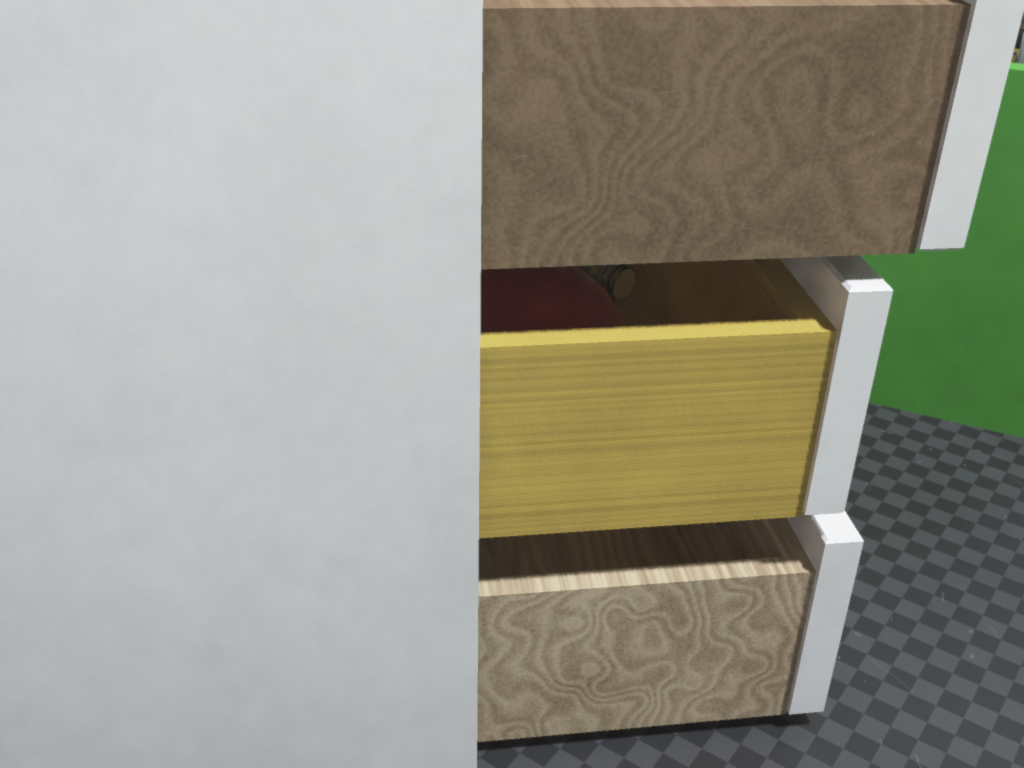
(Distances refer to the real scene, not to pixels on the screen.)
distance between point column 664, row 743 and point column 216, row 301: 21.4cm
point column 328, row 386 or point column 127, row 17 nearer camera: point column 127, row 17
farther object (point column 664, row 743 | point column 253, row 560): point column 664, row 743
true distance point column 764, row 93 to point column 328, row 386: 12.4cm
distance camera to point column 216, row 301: 25.4cm
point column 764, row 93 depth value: 25.8cm
